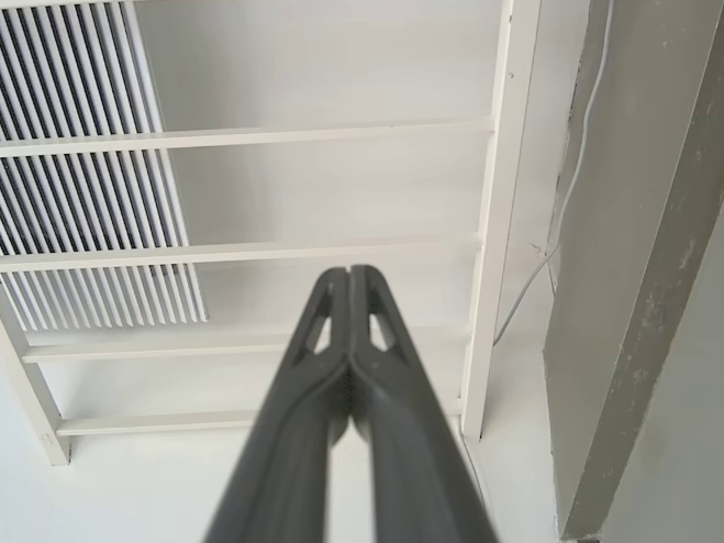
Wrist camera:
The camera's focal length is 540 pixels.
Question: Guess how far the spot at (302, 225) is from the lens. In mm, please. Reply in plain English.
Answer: The estimated depth of the spot at (302, 225) from the camera is 1111 mm.

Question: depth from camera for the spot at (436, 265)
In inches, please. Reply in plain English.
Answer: The spot at (436, 265) is at a depth of 45.6 in.

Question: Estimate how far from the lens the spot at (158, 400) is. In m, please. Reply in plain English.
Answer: Looking through the camera, the spot at (158, 400) is about 1.093 m away.

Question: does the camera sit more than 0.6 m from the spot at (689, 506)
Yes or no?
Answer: Yes.

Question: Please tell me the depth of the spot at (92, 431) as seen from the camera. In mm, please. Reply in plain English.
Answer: Relative to the camera, the spot at (92, 431) sits at a depth of 1061 mm.

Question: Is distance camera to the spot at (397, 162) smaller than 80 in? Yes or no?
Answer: Yes.

